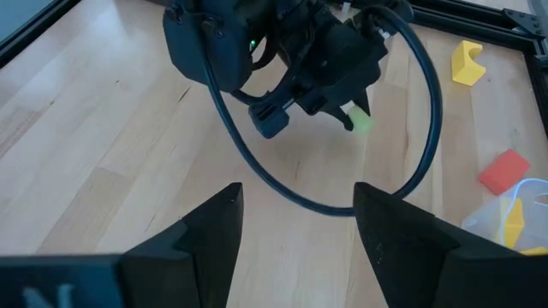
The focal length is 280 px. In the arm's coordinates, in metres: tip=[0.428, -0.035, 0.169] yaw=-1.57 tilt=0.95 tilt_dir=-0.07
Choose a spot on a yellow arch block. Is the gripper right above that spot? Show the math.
Yellow arch block: pixel (468, 71)
Going straight down, the gripper lands at: (266, 277)
Gap right in the image ≈ 0.292 m
Gap up in the image ≈ 0.281 m
Image right, in the arm's axes = (cos(yaw), sin(yaw)) = (cos(-1.57), sin(-1.57)) = (0.001, -1.000)
Image up, in the arm's axes = (-sin(yaw), cos(yaw)) = (1.000, 0.001)
Move = gap right × image right + gap up × image up = 0.292 × (0.001, -1.000) + 0.281 × (1.000, 0.001) = (0.281, -0.292) m
New position = tip + move = (0.428, -0.035) + (0.281, -0.292) = (0.709, -0.327) m
Distance to move = √(0.281² + (-0.292)²) = 0.405 m
Lined up (within 0.02 m)? 0.405 ≥ 0.02, so no
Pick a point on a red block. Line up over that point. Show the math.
Red block: pixel (507, 169)
Going straight down, the gripper lands at: (266, 277)
Gap right in the image ≈ 0.292 m
Gap up in the image ≈ 0.124 m
Image right, in the arm's axes = (cos(yaw), sin(yaw)) = (cos(-1.57), sin(-1.57)) = (0.001, -1.000)
Image up, in the arm's axes = (-sin(yaw), cos(yaw)) = (1.000, 0.001)
Move = gap right × image right + gap up × image up = 0.292 × (0.001, -1.000) + 0.124 × (1.000, 0.001) = (0.124, -0.292) m
New position = tip + move = (0.428, -0.035) + (0.124, -0.292) = (0.552, -0.327) m
Distance to move = √(0.124² + (-0.292)²) = 0.317 m
Lined up to begin with (within 0.02 m)? 0.317 ≥ 0.02, so no
